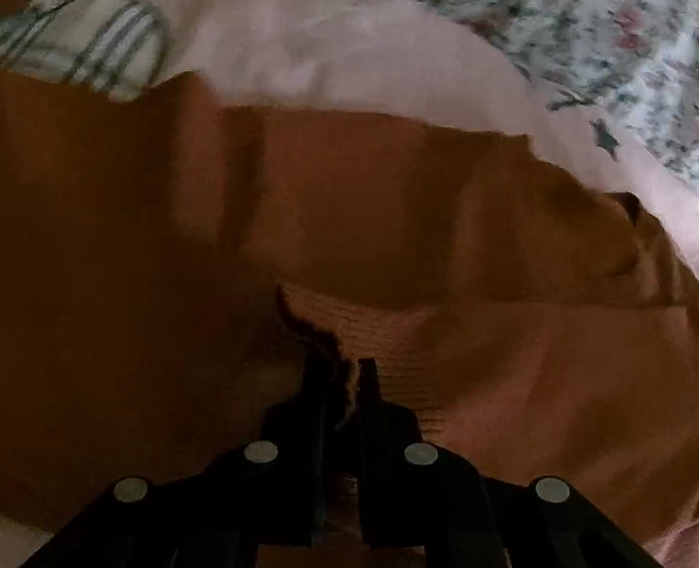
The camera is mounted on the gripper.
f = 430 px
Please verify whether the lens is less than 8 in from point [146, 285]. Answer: yes
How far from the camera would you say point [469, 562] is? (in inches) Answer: ~2 in
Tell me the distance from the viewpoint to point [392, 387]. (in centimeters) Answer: ~15 cm
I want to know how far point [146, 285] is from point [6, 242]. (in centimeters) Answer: ~6 cm
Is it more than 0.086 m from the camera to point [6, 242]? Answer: yes
